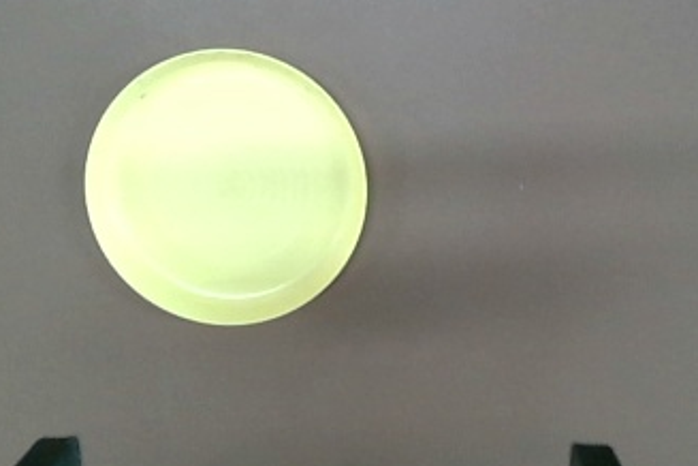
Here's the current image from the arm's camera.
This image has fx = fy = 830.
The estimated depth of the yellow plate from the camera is 55.7 centimeters.
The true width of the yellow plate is 18.6 centimeters.
